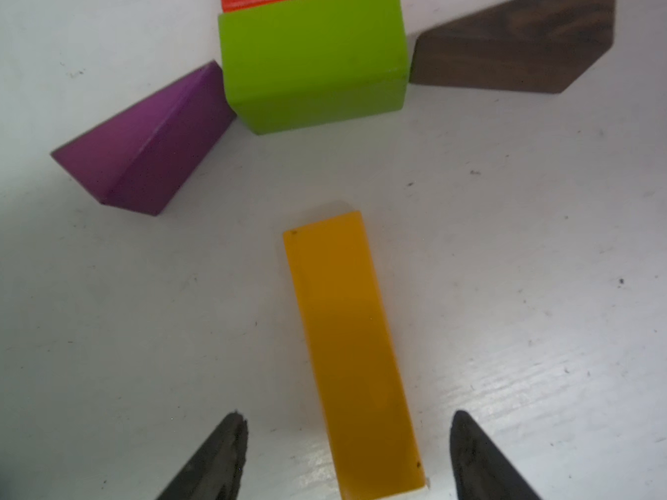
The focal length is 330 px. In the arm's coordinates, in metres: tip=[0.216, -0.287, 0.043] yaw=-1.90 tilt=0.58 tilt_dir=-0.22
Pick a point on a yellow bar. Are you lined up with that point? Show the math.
Yellow bar: at (351, 355)
Where the gripper would land: (352, 405)
Error right in the image ≈ 0.000 m
Error up in the image ≈ 0.016 m
Image right, in the arm's axes = (cos(yaw), sin(yaw)) = (cos(-1.90), sin(-1.90)) = (-0.323, -0.946)
Image up, in the arm's axes = (-sin(yaw), cos(yaw)) = (0.946, -0.323)
Move = error right × image right + error up × image up = 0.000 × (-0.323, -0.946) + 0.016 × (0.946, -0.323) = (0.015, -0.005) m
Goal = tip + move = (0.216, -0.287) + (0.015, -0.005) = (0.231, -0.292) m
Distance to move = √(0.015² + (-0.005)²) = 0.016 m
Lined up (within 0.02 m)? 0.016 < 0.02, so yes
